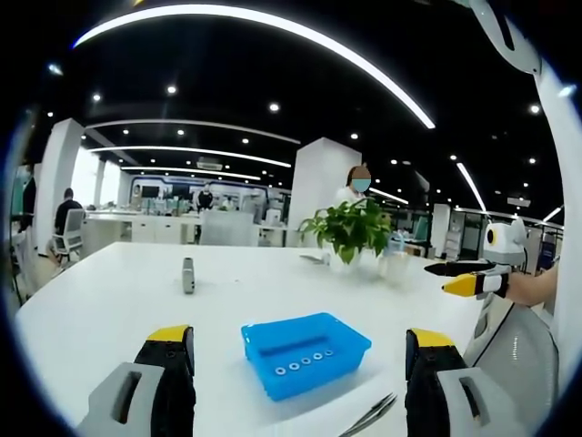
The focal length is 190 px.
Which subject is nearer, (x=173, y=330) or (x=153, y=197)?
(x=173, y=330)

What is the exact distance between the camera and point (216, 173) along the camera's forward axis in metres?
4.85

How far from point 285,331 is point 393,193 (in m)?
5.11

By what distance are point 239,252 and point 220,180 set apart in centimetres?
465.6

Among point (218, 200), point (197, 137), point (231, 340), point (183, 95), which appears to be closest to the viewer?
point (231, 340)

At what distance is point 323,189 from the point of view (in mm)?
3068

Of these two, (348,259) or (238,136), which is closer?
(348,259)

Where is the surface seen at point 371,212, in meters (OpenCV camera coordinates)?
(0.288, -0.101, 0.748)

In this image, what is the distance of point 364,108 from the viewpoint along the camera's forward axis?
224.8cm

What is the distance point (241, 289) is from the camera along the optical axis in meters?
0.53

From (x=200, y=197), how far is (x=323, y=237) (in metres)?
4.99

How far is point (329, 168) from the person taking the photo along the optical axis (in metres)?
3.08

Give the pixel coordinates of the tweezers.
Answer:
(368, 418)

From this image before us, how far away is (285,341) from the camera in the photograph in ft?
0.97

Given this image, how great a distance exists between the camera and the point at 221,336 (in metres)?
0.30

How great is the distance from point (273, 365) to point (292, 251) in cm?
95.6

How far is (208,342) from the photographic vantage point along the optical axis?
10.58 inches

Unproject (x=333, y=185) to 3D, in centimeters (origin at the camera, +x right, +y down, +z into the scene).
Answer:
(54.3, -87.6, 313.8)
